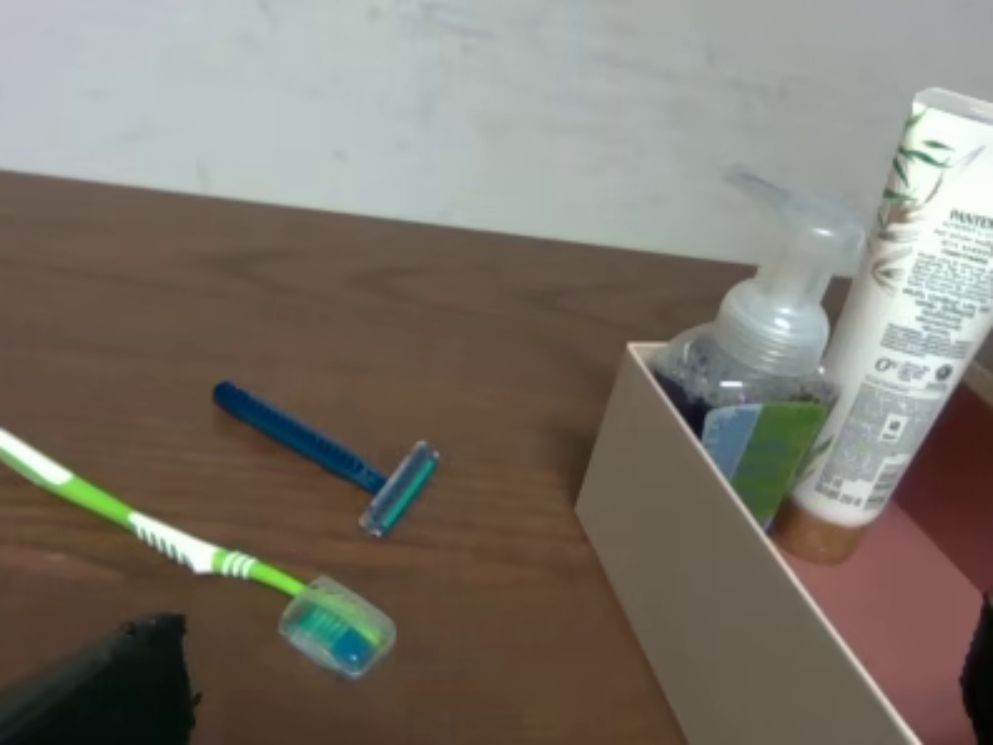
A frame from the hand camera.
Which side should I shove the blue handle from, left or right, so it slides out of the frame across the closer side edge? Right.
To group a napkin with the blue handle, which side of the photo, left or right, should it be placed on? Left.
